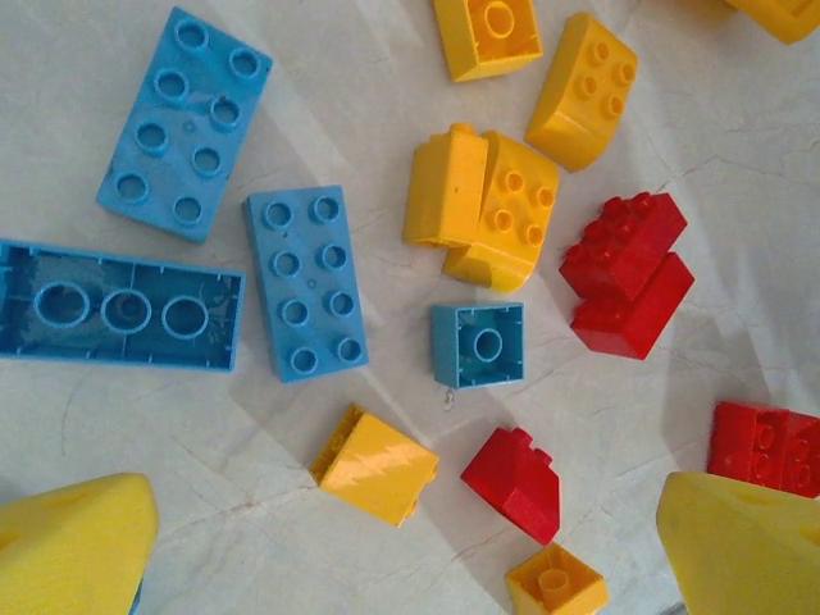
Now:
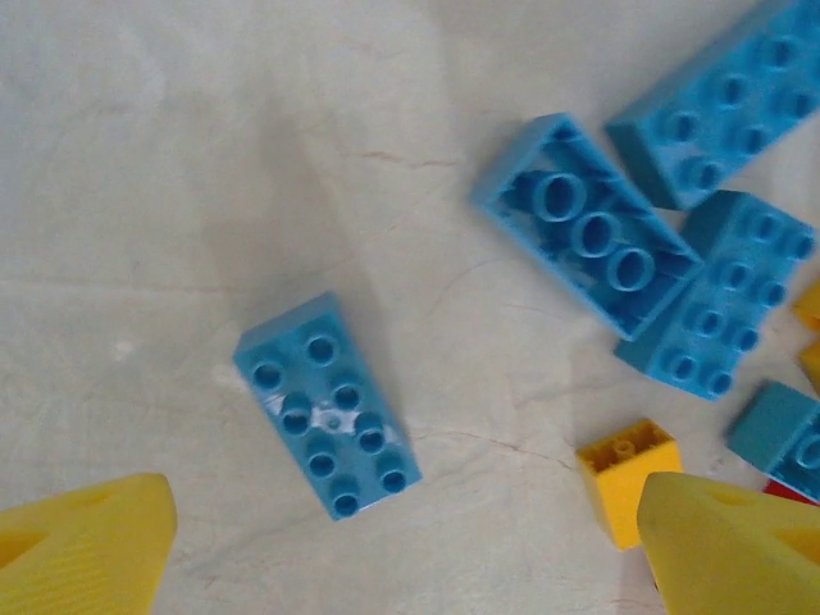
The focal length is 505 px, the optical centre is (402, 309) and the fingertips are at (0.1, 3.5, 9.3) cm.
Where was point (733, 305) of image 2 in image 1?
[313, 283]
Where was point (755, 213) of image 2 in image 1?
[265, 207]
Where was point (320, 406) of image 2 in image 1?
out of view
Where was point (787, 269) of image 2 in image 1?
[336, 229]
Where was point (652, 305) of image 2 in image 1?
[233, 330]
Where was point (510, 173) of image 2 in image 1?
out of view
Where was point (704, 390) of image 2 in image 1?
[341, 363]
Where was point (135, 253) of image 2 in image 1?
out of view
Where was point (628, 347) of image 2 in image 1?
[273, 364]
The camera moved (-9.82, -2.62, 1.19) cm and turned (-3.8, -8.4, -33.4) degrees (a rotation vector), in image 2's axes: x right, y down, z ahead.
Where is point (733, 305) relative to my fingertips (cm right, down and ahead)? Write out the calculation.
Same point in image 1: (313, 283)
Lens distortion: small
Without the rotation = (313, 283) rotated by (3.8, 8.4, 33.4) degrees = (422, 228)
Parallax in x = 422 - 733 = -311 px
Pixels from centre = 422 - 402 = 20 px
Depth = (focal length × move right - pixels from centre × move ahead) / parallax = (505 × (-9.82) - 20 × 1.19) / (-311) = (-4959.1 - 23.8) / (-311) = -4982.9 / (-311) = 16.0 cm
Right of the camera = (x - centre x) × depth / focal length = (733 - 402) × 16.0 / 505 = 10.5 cm
Down from the camera = (y - centre y) × depth / focal length = (305 - 309) × 16.0 / 505 = -0.1 cm
From the fingertips = (right, down, depth) - fingertips = (10.5, -0.1, 16.0) - (0.1, 3.5, 9.3) = (10.4, -3.6, 6.7) cm
Between the fingers? no
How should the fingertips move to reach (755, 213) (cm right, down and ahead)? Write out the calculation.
Same point in image 1: (265, 207)
Lens distortion: small
Without the rotation = (265, 207) rotated by (3.8, 8.4, 33.4) degrees = (424, 138)
Parallax in x = 424 - 755 = -331 px
Pixels from centre = 424 - 402 = 22 px
Depth = (focal length × move right - pixels from centre × move ahead) / parallax = (505 × (-9.82) - 22 × 1.19) / (-331) = (-4959.1 - 26.18) / (-331) = -4985.28 / (-331) = 15.1 cm
Right of the camera = (x - centre x) × depth / focal length = (755 - 402) × 15.1 / 505 = 10.6 cm
Down from the camera = (y - centre y) × depth / focal length = (213 - 309) × 15.1 / 505 = -2.9 cm
From the fingertips = (right, down, depth) - fingertips = (10.6, -2.9, 15.1) - (0.1, 3.5, 9.3) = (10.5, -6.4, 5.8) cm
Between the fingers? no
